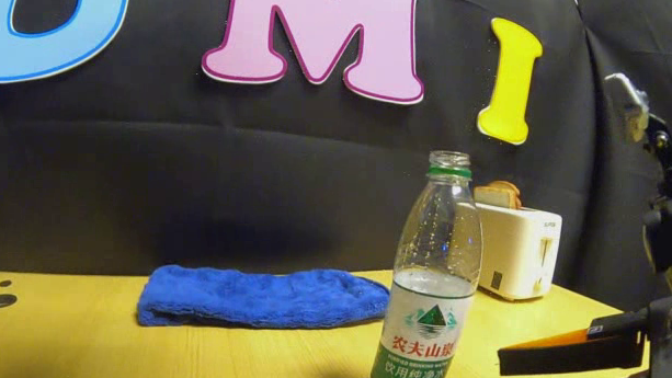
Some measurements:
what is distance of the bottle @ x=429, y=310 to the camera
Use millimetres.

Approximately 206 mm.

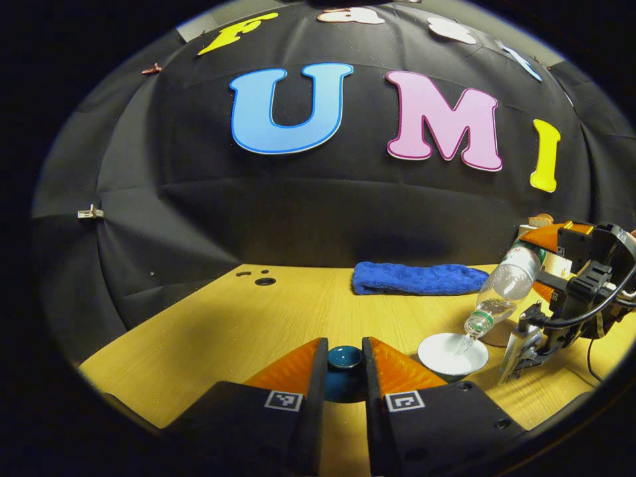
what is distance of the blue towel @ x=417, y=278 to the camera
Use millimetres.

Approximately 476 mm.

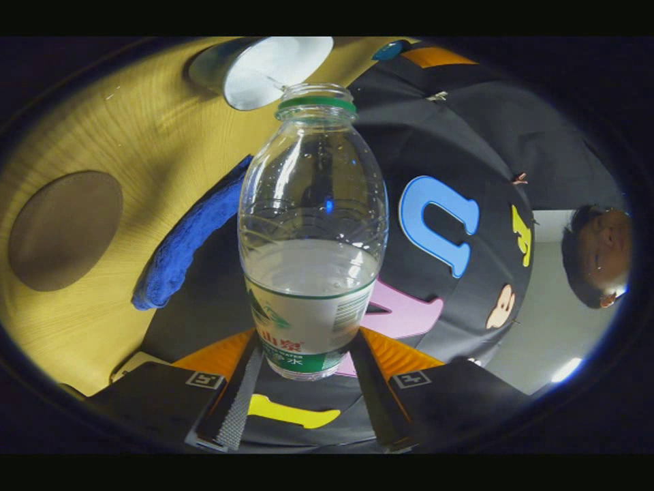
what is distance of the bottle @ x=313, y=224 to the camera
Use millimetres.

Approximately 78 mm.

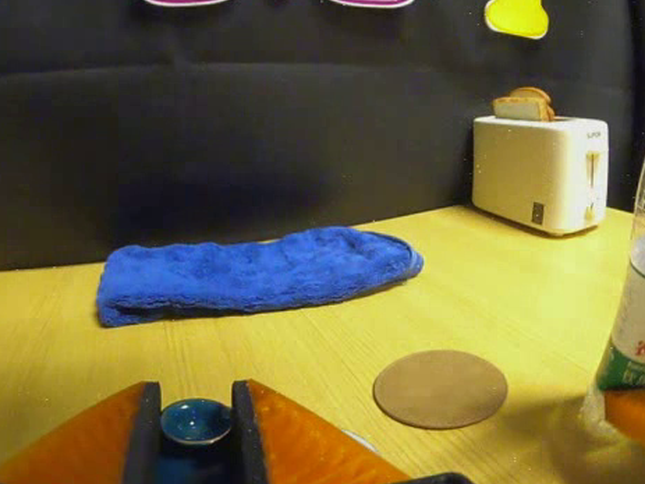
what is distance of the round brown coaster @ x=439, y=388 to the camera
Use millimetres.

Approximately 290 mm.

